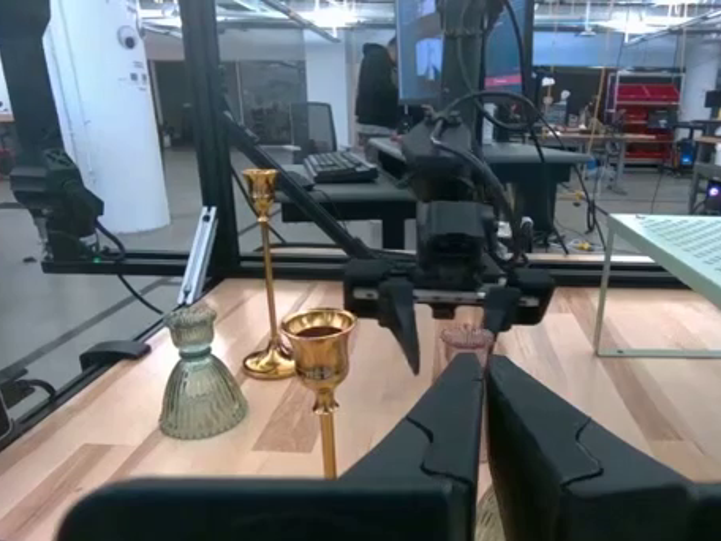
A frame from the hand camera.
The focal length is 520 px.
The gold candle stick holder at pixel (269, 364), relative to the gripper: left side or right side? Reply in plain English.
Answer: Left, no doubt.
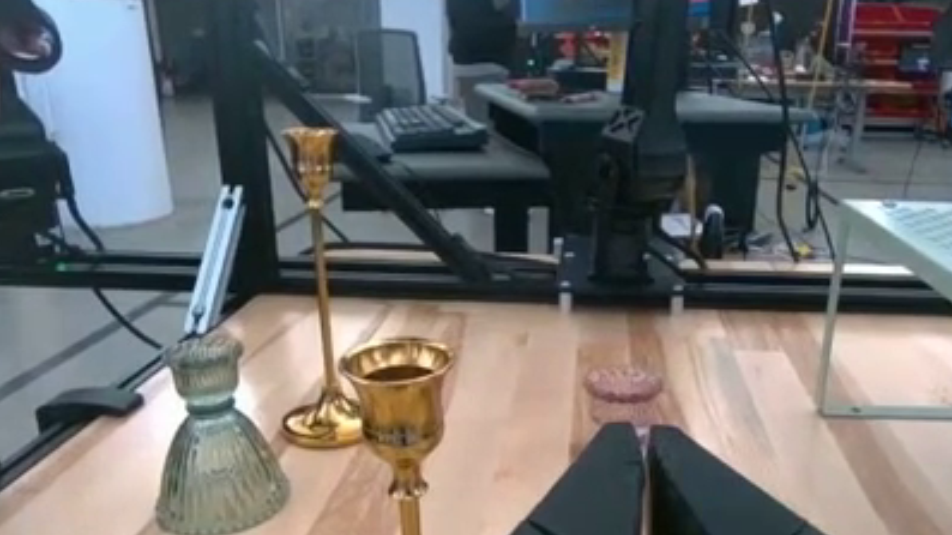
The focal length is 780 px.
The gold candle stick holder at pixel (320, 425), relative to the gripper: left side or right side? Reply in plain English.
Answer: Left, no doubt.
